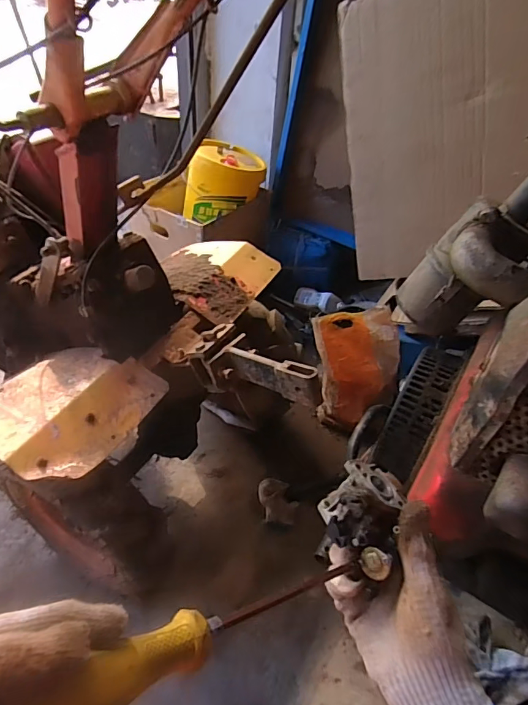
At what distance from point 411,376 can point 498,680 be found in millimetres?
743

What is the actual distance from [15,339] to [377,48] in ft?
3.91

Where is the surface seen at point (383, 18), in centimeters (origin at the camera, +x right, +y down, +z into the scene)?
(32.1, -89.6, 116.4)

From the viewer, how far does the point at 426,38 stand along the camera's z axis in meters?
1.15

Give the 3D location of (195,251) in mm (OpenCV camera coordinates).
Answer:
(-166, -245, 1054)

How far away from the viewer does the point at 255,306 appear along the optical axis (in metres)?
1.03

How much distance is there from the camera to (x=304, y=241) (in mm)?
1660

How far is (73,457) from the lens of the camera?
64.1 centimetres

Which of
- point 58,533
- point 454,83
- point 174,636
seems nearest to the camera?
point 174,636

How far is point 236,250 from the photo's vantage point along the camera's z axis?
99.4 cm

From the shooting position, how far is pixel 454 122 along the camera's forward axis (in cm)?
119.5

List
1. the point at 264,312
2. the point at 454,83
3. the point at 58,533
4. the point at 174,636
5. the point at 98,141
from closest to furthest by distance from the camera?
the point at 174,636
the point at 98,141
the point at 58,533
the point at 264,312
the point at 454,83

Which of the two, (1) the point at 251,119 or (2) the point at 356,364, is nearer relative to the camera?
(2) the point at 356,364

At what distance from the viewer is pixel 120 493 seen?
70.7cm

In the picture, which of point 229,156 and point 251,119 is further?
point 251,119

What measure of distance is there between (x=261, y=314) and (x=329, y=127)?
2.780 ft

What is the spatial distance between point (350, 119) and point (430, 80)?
23.5cm

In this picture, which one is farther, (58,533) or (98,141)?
(58,533)

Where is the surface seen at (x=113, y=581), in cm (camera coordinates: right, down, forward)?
(-27.6, 42.0, 79.6)

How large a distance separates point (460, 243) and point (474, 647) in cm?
89.9

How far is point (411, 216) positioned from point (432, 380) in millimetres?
904

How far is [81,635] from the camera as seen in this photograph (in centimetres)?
19.6

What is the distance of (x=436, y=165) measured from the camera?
1258mm
